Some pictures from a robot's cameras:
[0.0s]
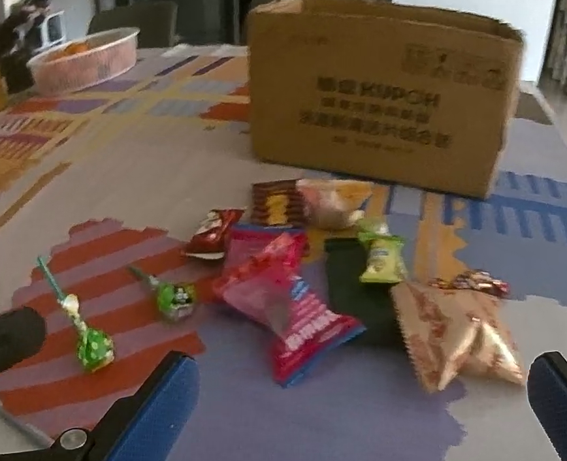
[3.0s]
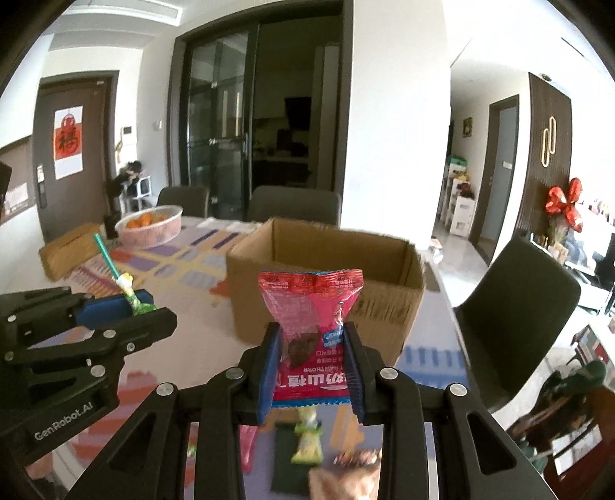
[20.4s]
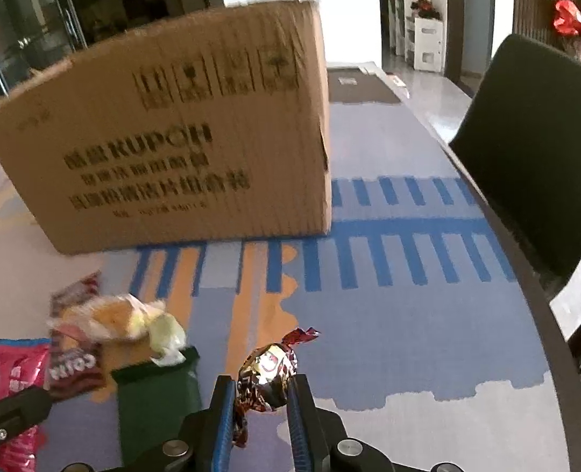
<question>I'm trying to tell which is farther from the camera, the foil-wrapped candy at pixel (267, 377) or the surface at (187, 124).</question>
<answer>I'd go with the surface at (187, 124).</answer>
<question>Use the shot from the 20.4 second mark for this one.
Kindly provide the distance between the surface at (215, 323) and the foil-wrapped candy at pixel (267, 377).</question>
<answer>About 90 millimetres apart.</answer>
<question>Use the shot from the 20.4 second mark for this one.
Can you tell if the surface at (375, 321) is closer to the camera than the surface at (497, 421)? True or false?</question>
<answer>false</answer>
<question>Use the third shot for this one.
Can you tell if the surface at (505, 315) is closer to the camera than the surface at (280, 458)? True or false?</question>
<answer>false</answer>
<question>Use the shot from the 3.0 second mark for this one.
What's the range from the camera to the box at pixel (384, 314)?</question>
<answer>Roughly 238 millimetres.</answer>
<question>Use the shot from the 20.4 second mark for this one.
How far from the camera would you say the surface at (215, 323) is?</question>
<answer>Roughly 187 millimetres.</answer>
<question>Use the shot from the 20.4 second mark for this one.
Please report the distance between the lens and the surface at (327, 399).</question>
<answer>The camera is 150 millimetres from the surface at (327, 399).</answer>
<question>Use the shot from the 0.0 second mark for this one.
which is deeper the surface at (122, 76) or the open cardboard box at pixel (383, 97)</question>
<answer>The surface at (122, 76) is further.</answer>
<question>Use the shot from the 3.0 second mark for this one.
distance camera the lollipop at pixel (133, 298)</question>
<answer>That's 118 millimetres.</answer>
